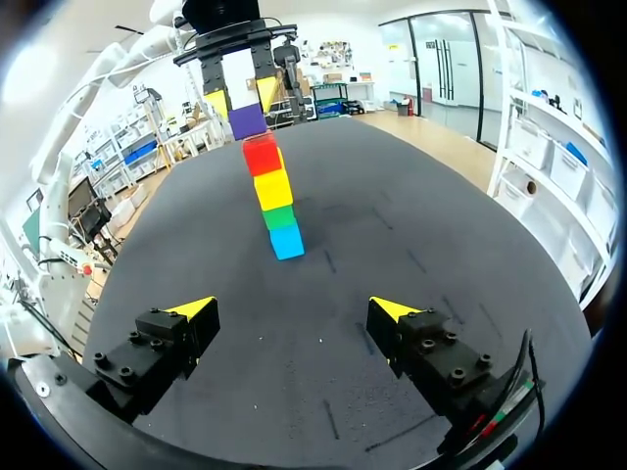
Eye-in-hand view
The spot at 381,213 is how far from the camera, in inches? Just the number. 9.9
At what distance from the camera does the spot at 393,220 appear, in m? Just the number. 0.238
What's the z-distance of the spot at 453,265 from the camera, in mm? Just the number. 170
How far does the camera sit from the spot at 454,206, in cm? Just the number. 23.5
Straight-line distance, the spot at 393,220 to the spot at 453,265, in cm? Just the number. 9.5
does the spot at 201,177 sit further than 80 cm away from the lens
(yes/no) no
